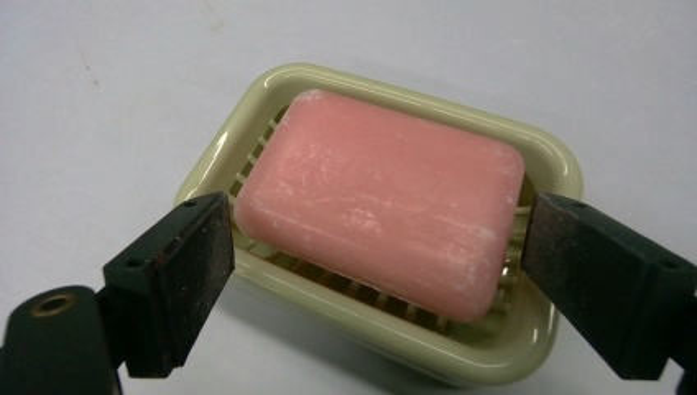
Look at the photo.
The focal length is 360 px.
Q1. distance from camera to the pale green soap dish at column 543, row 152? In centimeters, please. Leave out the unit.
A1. 11.9

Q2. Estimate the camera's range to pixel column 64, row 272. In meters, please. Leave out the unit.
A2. 0.145

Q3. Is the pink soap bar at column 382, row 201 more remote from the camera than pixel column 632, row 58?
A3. No

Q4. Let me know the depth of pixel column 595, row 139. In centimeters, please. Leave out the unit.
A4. 15.6

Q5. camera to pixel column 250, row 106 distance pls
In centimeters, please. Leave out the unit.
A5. 13.6

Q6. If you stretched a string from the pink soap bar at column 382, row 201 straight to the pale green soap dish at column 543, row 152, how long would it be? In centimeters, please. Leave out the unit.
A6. 6.1

